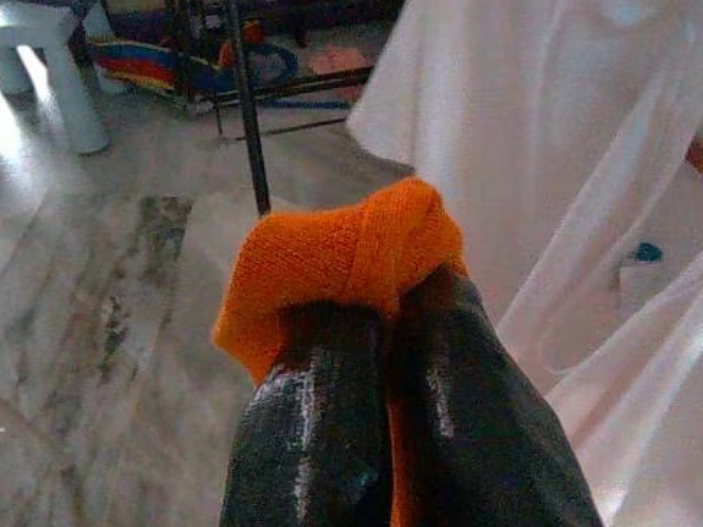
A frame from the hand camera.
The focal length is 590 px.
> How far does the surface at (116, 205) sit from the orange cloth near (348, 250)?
42.2 inches
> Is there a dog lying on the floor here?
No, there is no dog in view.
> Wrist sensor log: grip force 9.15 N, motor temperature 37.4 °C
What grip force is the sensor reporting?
9.15 N
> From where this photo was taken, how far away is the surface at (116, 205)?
41.3 inches
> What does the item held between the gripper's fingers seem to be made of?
Knitted or woven fabric
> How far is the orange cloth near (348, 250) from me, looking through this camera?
2.8 inches
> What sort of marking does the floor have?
The greyish floor has dark, streaky, blotchy patches.
